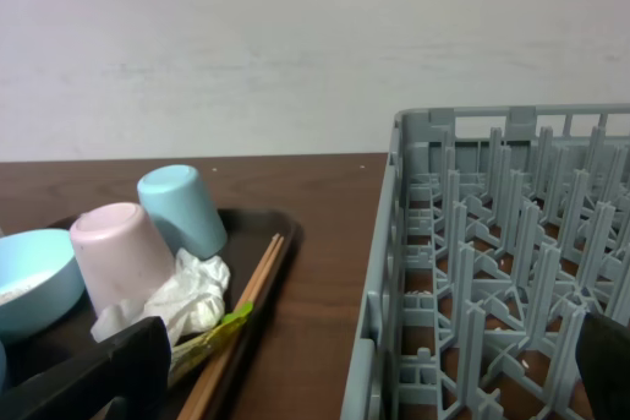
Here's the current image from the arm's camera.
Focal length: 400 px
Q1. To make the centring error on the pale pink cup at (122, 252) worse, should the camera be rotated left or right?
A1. Right

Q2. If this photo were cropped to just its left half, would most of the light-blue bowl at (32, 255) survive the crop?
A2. Yes

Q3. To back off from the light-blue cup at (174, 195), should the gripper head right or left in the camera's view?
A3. Right

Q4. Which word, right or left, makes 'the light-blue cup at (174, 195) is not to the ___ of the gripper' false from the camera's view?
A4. Left

